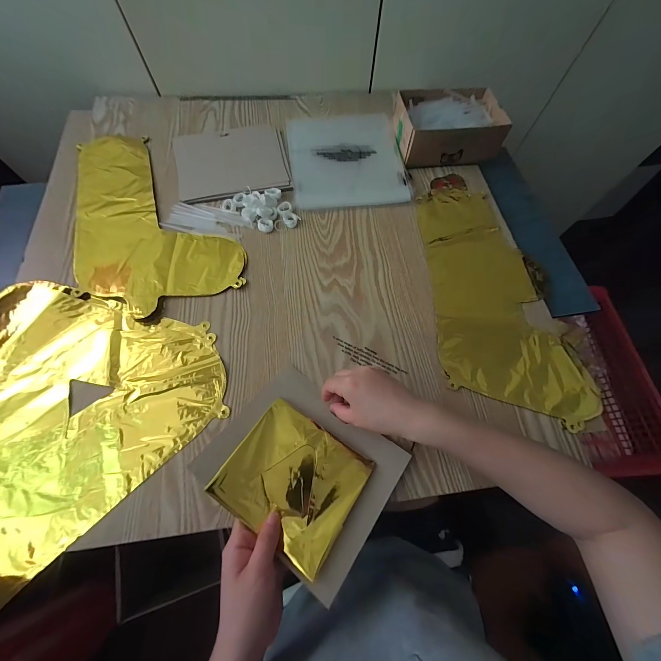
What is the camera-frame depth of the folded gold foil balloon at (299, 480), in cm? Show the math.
Edges: (237, 445), (343, 526)
True span parallel to the image plane ≈ 14.5 cm
Span in pixels = √((343 − 237)² + (526 − 445)²) = 133 px
Focal length ≈ 290 px
Distance = focal length × true span / span in pixels = 290 × 14.5 / 133 = 31.6 cm
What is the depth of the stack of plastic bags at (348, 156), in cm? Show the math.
Edges: (289, 163), (403, 164)
True span parallel to the image plane ≈ 21.7 cm
Span in pixels = √((403 − 289)² + (164 − 163)²) = 114 px
Distance = focal length × true span / span in pixels = 290 × 21.7 / 114 = 55.2 cm
